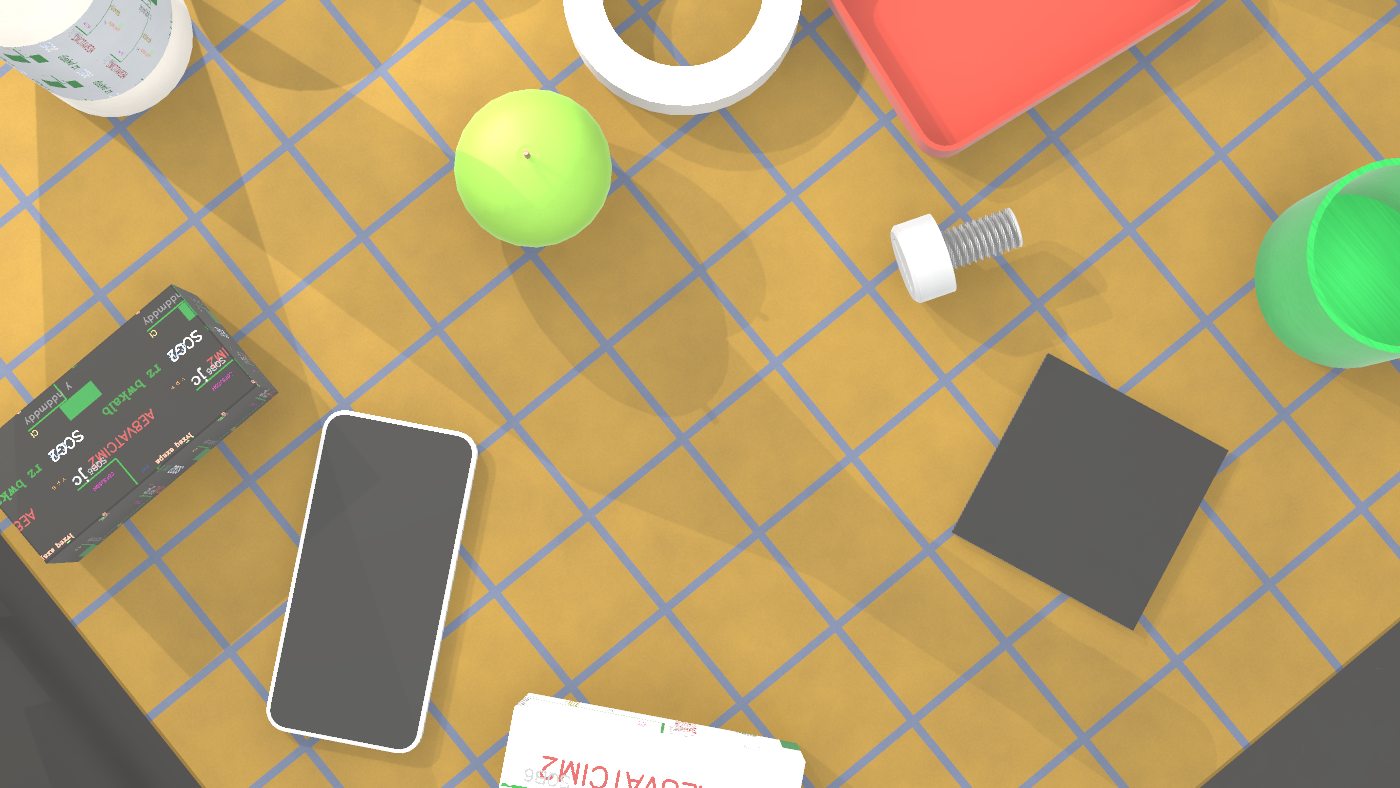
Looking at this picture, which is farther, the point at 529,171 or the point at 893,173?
the point at 893,173

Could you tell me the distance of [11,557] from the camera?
110.4 cm

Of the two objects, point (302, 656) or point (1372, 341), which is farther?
point (302, 656)

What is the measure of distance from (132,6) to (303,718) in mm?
330

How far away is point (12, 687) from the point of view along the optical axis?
962 millimetres

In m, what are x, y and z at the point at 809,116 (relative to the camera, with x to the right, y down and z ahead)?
(0.052, -0.132, 1.025)

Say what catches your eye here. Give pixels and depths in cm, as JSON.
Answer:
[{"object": "box", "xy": [124, 425], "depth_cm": 96.5}, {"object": "bolt", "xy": [948, 250], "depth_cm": 99.6}]

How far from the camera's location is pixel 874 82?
1026mm

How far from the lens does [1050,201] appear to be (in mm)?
1022

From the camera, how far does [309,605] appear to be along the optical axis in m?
1.002

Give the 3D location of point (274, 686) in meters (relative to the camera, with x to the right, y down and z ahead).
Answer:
(-0.197, 0.135, 1.000)

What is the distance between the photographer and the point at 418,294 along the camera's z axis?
1.019 m

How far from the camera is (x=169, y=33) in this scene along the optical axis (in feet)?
3.229

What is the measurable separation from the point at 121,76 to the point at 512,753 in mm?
347

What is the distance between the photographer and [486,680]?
1.008m

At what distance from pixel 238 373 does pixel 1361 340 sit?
1.618 feet

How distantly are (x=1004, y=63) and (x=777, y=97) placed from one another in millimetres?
109
